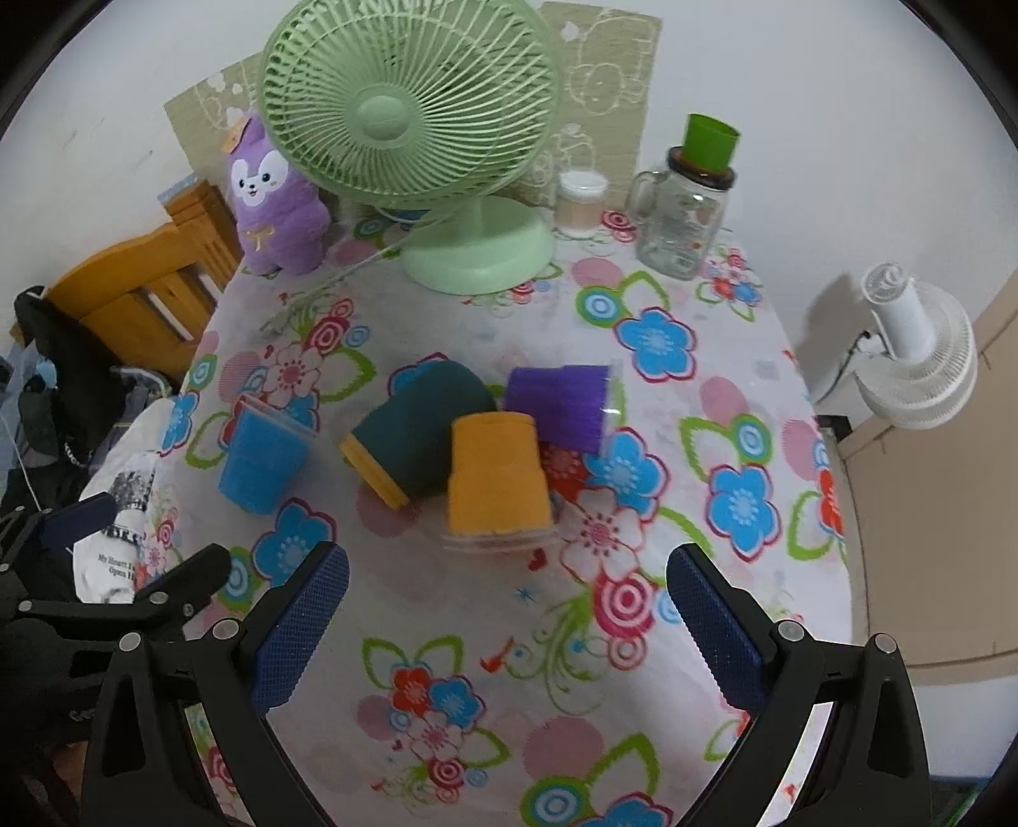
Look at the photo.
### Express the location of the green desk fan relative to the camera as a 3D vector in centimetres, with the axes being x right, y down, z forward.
(-4.4, -18.3, 21.2)

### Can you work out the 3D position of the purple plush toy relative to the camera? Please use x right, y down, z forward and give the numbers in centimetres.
(-26.1, -26.5, 31.9)

